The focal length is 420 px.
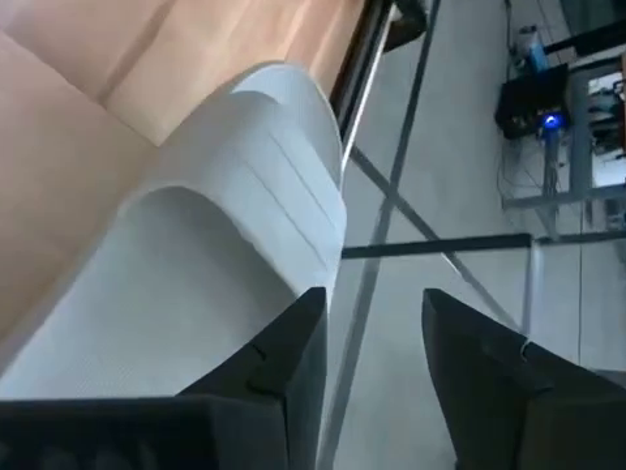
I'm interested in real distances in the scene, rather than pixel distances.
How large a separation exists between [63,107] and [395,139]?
1.99m

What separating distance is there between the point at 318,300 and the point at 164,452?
0.06m

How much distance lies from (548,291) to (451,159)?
5.259 ft

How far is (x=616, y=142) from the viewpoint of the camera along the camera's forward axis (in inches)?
112.28

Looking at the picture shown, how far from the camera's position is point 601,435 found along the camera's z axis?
0.04 metres

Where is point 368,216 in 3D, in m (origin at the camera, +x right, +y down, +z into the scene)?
(0.243, -0.082, 1.835)

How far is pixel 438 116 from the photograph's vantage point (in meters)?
2.40

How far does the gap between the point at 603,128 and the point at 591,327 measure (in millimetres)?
2032

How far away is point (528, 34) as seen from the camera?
11.682ft

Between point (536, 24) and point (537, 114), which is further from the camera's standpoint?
point (536, 24)

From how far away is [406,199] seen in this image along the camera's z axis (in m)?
2.07

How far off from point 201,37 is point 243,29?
0.127ft

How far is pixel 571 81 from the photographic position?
2895mm

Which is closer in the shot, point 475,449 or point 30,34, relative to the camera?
point 475,449

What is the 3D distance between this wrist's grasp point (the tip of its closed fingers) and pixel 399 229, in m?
1.93

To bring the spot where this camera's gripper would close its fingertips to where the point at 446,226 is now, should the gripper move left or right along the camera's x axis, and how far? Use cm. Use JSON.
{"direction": "right", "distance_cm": 73.6}

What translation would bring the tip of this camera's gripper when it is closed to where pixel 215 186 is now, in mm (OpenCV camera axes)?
(-53, -35, 46)

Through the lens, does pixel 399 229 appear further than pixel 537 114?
No

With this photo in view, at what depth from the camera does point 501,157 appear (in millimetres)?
3082

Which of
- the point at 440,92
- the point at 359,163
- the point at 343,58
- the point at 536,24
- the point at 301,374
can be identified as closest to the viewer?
the point at 301,374

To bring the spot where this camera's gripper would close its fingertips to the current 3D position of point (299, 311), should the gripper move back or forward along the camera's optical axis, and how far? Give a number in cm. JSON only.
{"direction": "back", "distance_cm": 2.0}

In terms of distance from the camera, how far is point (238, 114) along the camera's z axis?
0.18 meters

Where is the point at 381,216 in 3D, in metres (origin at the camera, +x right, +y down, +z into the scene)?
(0.311, -0.086, 1.900)

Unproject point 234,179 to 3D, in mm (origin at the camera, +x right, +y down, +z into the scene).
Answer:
(-29, -21, 162)

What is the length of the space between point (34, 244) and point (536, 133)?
347.7 centimetres

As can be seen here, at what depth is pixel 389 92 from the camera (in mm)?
2052

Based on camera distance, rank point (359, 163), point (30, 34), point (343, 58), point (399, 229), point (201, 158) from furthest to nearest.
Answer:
point (399, 229)
point (359, 163)
point (343, 58)
point (30, 34)
point (201, 158)
